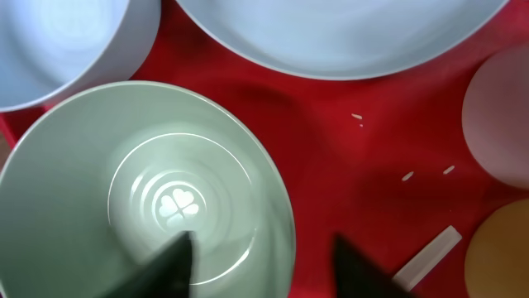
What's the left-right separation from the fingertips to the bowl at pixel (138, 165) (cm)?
left by 7.1
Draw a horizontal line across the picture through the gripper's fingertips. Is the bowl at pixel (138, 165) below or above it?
above
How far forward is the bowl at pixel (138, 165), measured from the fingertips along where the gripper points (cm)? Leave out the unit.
6.1
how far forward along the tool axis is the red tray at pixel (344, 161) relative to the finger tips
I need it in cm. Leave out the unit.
5.7
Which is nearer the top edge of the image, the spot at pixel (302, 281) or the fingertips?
the fingertips
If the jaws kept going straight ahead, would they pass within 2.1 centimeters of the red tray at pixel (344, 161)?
no
